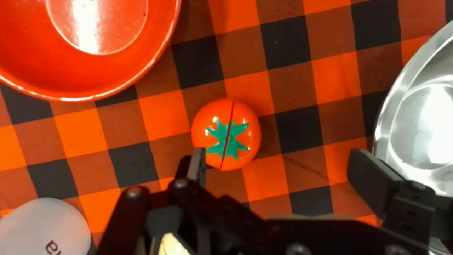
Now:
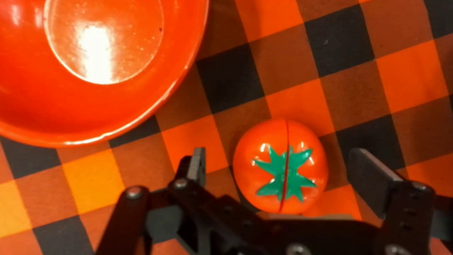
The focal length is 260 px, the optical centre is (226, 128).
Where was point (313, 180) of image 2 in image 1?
[248, 146]
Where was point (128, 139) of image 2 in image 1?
[111, 101]
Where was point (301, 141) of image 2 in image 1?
[243, 117]
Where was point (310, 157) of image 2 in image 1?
[246, 129]
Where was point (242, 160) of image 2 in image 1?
[198, 127]
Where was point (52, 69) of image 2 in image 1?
[50, 37]
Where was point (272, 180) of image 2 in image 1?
[217, 142]
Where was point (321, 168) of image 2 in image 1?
[255, 138]
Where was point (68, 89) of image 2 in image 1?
[64, 55]
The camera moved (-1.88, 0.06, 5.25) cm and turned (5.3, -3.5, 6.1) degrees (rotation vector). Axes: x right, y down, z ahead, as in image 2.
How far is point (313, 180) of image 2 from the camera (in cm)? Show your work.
In image 1: (248, 146)
Lens distortion: small
Corrected for the turn = (248, 146) rotated by (-5.3, 3.5, -6.1) degrees = (268, 167)
Shift in x = 268 − 313 = -45 px
Pixels from centre = 268 − 226 = 42 px
Depth = (focal length × move right − pixels from centre × move ahead) / shift = (260 × (-1.88) − 42 × 5.25) / (-45) = (-488.8 − 220.5) / (-45) = -709.3 / (-45) = 15.8 cm
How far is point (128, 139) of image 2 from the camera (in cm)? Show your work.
In image 1: (111, 101)
Lens distortion: small
Corrected for the turn = (111, 101) rotated by (-5.3, 3.5, -6.1) degrees = (129, 137)
Shift in y = 137 − 139 = -2 px, too small to triangulate
Depth ≈ 19.5 cm
